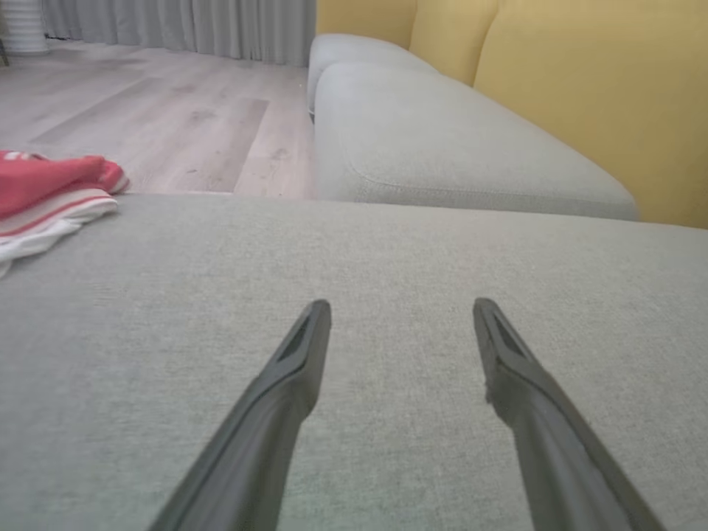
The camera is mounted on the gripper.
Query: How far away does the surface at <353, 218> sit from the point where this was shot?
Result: Measured from the camera, the surface at <353, 218> is 0.337 m away.
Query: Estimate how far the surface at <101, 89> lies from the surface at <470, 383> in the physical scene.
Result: The Euclidean distance from the surface at <470, 383> to the surface at <101, 89> measures 2.442 m.
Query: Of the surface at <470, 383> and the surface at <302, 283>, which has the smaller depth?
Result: Between the surface at <470, 383> and the surface at <302, 283>, the one closer to the camera is the surface at <470, 383>.
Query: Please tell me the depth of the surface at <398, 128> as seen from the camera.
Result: The depth of the surface at <398, 128> is 0.656 m.
